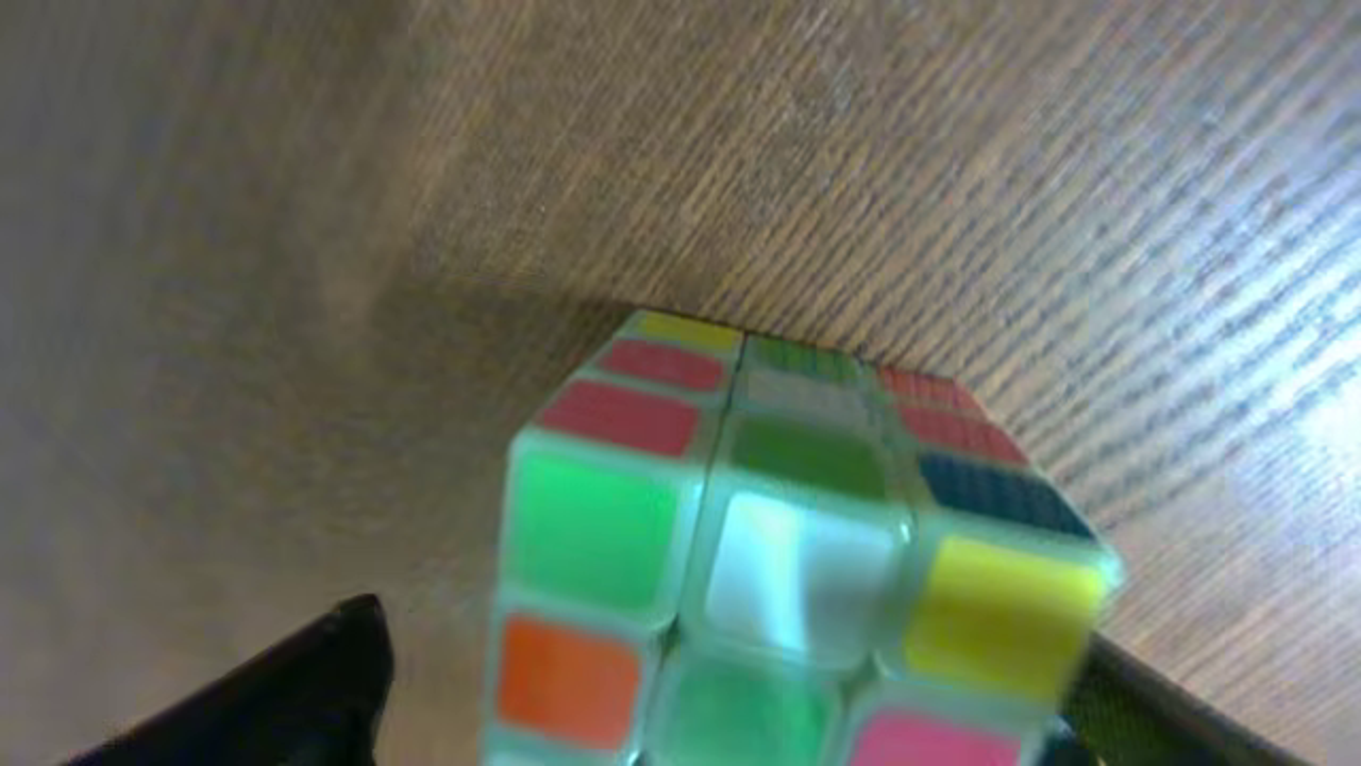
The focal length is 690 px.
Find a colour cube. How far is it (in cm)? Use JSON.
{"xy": [804, 577], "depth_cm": 6.4}
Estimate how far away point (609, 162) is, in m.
0.113
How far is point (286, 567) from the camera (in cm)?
14.8
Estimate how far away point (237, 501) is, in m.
0.145
